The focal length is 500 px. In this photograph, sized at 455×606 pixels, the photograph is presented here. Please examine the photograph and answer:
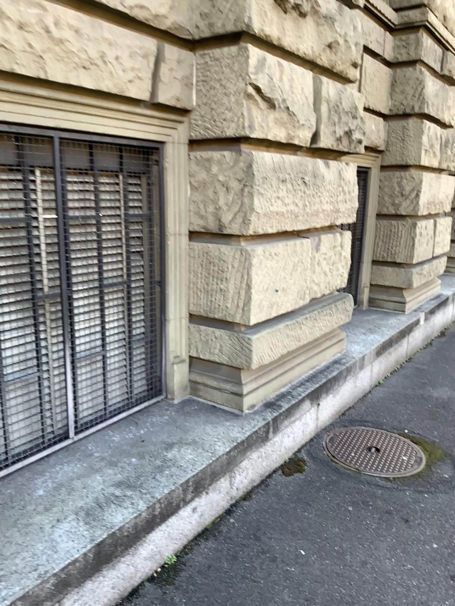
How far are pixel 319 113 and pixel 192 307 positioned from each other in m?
1.52

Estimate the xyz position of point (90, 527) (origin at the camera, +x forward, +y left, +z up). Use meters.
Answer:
(1.92, 0.52, -0.89)

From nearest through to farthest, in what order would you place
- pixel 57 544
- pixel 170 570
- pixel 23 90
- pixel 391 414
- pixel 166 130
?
pixel 57 544
pixel 23 90
pixel 170 570
pixel 166 130
pixel 391 414

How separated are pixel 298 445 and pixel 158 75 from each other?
2.35 m

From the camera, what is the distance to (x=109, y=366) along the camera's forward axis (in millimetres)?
2889

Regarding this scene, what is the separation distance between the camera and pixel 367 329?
4812mm

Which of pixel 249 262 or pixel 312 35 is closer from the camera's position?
pixel 249 262

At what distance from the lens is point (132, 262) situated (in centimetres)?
288

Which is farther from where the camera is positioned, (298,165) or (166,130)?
(298,165)

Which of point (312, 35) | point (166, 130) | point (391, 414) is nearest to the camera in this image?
point (166, 130)

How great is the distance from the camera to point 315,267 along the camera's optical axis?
353cm

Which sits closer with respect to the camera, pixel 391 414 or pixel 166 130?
pixel 166 130

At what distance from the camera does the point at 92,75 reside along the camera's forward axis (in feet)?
7.23

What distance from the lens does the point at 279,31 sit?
2863 mm

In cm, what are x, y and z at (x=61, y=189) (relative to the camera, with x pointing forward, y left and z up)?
(244, 80, 52)

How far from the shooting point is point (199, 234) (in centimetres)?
287

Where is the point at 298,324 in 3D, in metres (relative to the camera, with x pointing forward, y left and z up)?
(3.34, -0.48, -0.19)

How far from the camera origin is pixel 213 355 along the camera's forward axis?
117 inches

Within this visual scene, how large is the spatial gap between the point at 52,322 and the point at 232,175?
47.3 inches

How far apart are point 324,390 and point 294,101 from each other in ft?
6.71

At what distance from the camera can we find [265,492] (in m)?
2.75

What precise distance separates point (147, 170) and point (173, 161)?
154mm

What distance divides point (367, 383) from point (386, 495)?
1.53 m
